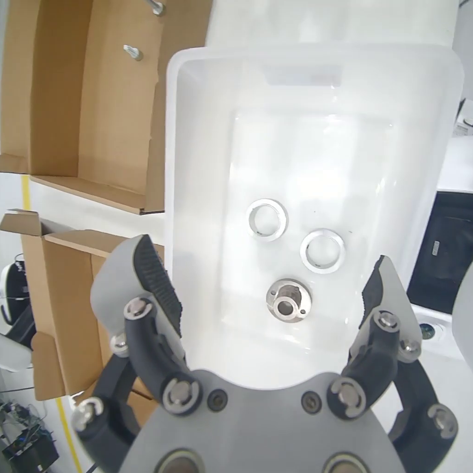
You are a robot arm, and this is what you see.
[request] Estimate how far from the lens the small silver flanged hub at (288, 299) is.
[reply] 250mm.
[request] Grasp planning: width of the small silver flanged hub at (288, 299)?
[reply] About 55mm across.
